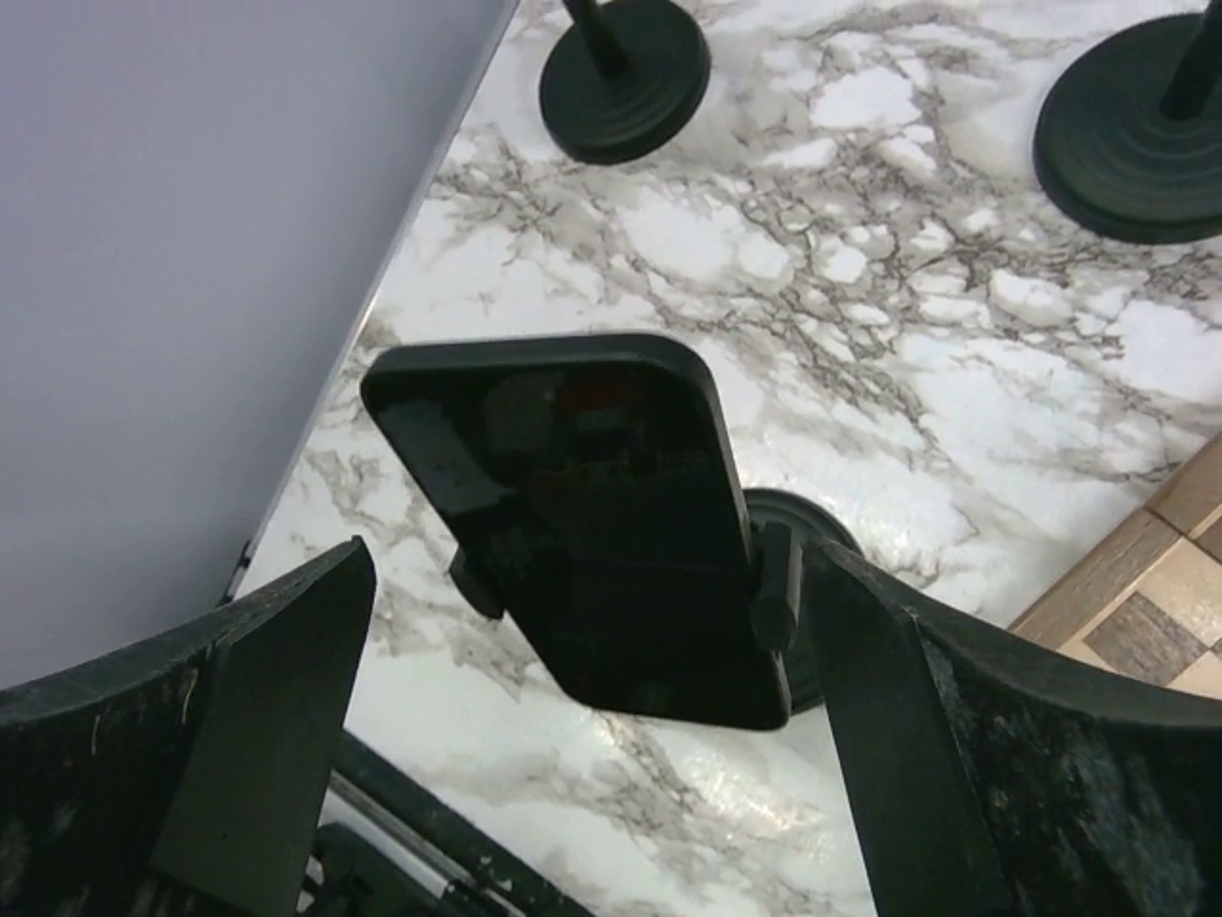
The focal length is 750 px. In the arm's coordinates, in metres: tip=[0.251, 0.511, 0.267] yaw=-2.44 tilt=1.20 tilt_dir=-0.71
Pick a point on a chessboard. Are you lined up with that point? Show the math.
Chessboard: pixel (1135, 612)
Spot straight below the gripper: (628, 576)
Error right in the image ≈ 0.138 m
Error up in the image ≈ 0.002 m
Image right, in the arm's axes = (cos(yaw), sin(yaw)) = (cos(-2.44), sin(-2.44)) = (-0.764, -0.645)
Image up, in the arm's axes = (-sin(yaw), cos(yaw)) = (0.645, -0.764)
Move = error right × image right + error up × image up = 0.138 × (-0.764, -0.645) + 0.002 × (0.645, -0.764) = (-0.104, -0.091) m
Goal = tip + move = (0.251, 0.511) + (-0.104, -0.091) = (0.147, 0.420) m
Length of the move = √((-0.104)² + (-0.091)²) = 0.138 m
Lined up (within 0.02 m)? 0.138 ≥ 0.02, so no
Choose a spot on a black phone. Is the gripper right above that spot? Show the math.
Black phone: pixel (569, 457)
Spot straight below the gripper: (628, 576)
Error right in the image ≈ 0.001 m
Error up in the image ≈ 0.019 m
Image right, in the arm's axes = (cos(yaw), sin(yaw)) = (cos(-2.44), sin(-2.44)) = (-0.764, -0.645)
Image up, in the arm's axes = (-sin(yaw), cos(yaw)) = (0.645, -0.764)
Move = error right × image right + error up × image up = 0.001 × (-0.764, -0.645) + 0.019 × (0.645, -0.764) = (0.011, -0.015) m
Goal = tip + move = (0.251, 0.511) + (0.011, -0.015) = (0.262, 0.496) m
Length of the move = √(0.011² + (-0.015)²) = 0.019 m
Lined up (within 0.02 m)? 0.019 < 0.02, so yes
